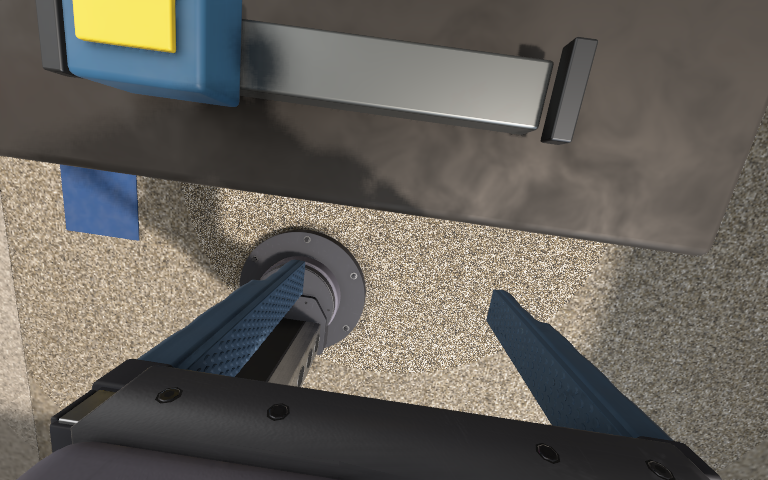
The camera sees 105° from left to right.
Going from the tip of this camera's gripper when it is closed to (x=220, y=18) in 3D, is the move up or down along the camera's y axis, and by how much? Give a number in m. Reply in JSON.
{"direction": "up", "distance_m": 0.182}

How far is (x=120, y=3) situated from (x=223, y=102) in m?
0.069

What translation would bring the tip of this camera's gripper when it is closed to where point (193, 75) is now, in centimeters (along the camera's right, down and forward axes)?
(-12.9, -13.9, -1.8)

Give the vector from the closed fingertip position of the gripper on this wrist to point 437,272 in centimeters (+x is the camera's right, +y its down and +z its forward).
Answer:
(19.4, 8.8, 92.0)

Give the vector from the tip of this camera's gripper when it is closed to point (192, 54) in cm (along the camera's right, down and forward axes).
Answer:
(-12.8, -15.0, -2.1)

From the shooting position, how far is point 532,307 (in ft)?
3.734

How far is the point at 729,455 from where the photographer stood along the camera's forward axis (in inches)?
48.74

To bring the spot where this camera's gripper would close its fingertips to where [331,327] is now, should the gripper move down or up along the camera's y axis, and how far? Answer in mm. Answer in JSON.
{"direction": "down", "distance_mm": 303}

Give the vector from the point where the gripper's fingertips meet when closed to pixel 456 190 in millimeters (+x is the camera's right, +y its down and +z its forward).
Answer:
(58, -81, 69)

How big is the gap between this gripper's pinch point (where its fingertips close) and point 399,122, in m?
0.152

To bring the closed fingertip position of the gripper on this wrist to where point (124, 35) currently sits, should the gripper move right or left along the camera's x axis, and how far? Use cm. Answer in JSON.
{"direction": "left", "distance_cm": 16.4}

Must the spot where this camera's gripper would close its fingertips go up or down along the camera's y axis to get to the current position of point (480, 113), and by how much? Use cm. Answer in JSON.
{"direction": "up", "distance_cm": 13.3}

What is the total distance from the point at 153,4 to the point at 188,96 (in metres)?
0.052

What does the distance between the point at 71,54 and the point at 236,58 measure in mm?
95

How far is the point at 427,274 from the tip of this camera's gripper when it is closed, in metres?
0.942

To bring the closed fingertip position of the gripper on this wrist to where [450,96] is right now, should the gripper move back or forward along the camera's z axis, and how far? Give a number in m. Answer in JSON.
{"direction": "forward", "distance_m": 0.023}

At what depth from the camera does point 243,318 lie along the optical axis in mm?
121

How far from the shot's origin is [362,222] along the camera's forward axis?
1.097 meters

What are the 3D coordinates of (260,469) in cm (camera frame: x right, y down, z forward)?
(-2.2, 4.0, 5.2)

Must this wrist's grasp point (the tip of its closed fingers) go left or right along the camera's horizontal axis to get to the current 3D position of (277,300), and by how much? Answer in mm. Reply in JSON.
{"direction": "left", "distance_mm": 65}
